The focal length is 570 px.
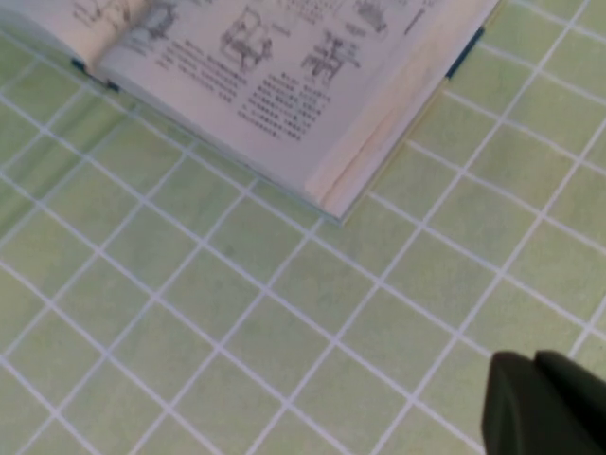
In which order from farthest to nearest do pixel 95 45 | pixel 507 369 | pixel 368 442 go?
pixel 95 45 > pixel 368 442 > pixel 507 369

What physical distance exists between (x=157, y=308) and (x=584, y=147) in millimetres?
263

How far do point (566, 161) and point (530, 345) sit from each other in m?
0.110

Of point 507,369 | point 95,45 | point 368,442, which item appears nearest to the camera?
point 507,369

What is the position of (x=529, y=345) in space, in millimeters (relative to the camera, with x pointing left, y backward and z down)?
(-117, -296, 54)

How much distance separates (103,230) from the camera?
358mm

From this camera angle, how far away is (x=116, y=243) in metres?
0.354

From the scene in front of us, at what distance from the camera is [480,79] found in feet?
1.180

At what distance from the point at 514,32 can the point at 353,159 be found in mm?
136

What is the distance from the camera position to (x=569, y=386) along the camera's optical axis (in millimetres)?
99

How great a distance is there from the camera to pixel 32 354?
339mm

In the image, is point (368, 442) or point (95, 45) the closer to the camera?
point (368, 442)

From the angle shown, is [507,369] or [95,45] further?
[95,45]

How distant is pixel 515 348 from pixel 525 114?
0.141 meters

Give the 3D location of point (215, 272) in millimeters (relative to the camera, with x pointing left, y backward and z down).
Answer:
(51, -338, 19)

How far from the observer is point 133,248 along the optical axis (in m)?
0.352

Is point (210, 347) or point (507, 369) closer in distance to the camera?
point (507, 369)

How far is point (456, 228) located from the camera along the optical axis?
1.069 ft

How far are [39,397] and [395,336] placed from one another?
0.668 ft

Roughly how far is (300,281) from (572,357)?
0.146 m

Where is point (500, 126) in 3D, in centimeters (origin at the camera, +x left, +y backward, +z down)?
(-11.9, -34.5, -6.8)

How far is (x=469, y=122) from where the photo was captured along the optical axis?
0.350m

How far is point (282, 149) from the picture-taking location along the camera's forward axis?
34.3 cm
